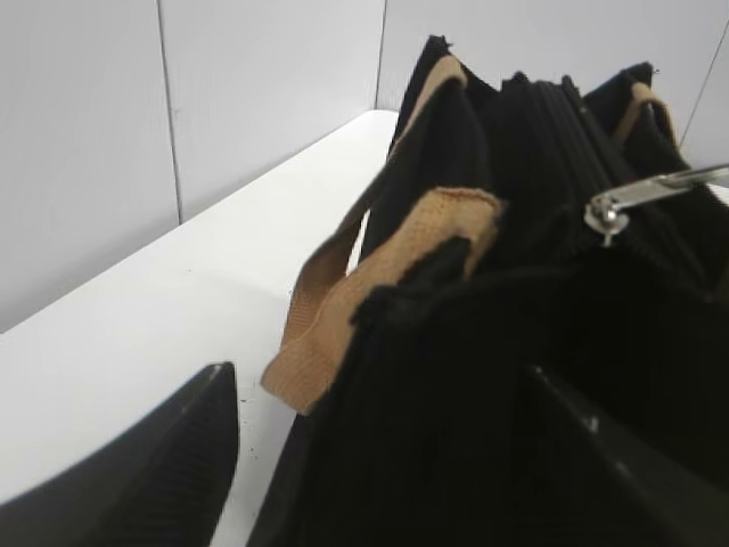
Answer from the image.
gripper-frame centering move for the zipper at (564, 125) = Right by 50 mm, up by 51 mm.
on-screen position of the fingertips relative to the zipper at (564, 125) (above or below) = Below.
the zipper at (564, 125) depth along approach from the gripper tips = 51 mm.
